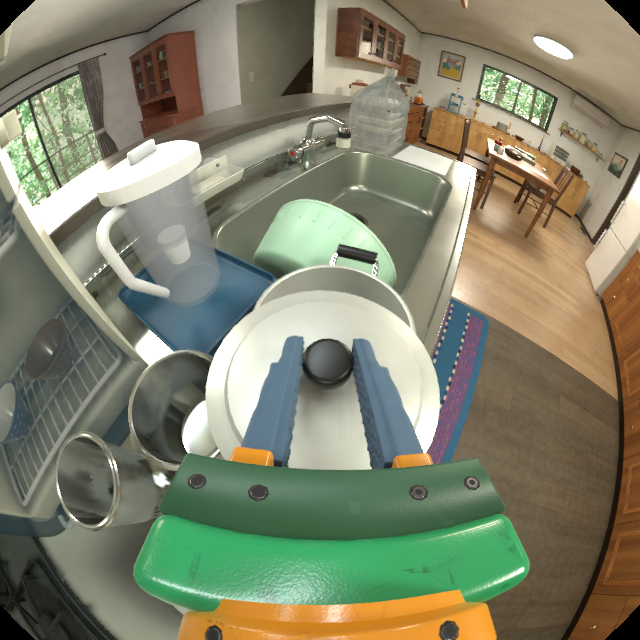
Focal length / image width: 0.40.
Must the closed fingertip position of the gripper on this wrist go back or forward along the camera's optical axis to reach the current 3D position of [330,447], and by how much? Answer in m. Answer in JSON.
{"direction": "back", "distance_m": 0.019}

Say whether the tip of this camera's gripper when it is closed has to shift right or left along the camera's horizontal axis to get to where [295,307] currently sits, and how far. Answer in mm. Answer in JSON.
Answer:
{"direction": "left", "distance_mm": 25}

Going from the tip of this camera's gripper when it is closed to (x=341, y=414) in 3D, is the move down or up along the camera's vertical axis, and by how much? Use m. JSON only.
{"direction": "down", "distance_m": 0.042}

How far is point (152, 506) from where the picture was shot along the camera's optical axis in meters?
0.17

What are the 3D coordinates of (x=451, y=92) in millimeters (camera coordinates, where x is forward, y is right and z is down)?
(3056, 2480, -4291)

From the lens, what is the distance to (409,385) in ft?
0.58

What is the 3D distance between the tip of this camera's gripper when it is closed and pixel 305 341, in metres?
0.03

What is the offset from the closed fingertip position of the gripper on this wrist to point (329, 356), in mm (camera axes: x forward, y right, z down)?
(-15, 1, 3)

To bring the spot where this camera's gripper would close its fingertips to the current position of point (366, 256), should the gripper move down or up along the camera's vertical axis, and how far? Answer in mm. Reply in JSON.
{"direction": "up", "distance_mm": 103}

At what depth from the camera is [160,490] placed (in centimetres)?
19.6

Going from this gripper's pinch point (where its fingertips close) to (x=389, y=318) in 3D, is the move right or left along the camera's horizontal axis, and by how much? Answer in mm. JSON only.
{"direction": "right", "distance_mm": 56}

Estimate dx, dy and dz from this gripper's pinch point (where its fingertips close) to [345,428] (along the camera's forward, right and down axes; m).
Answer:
(-0.013, 0.011, 0.050)

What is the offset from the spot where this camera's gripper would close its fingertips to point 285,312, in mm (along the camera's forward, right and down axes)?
(43, -33, -25)

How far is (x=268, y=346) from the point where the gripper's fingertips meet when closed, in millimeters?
49

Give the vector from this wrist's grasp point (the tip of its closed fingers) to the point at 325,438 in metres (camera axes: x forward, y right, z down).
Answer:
(-0.016, -0.002, 0.056)

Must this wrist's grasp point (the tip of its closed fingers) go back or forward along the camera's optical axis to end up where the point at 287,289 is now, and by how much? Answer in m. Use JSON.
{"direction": "forward", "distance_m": 0.156}

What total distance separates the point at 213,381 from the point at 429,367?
171 mm

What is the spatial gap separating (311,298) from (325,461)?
0.14 metres

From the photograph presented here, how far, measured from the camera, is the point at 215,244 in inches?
19.62

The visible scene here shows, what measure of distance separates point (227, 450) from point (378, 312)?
0.541 feet
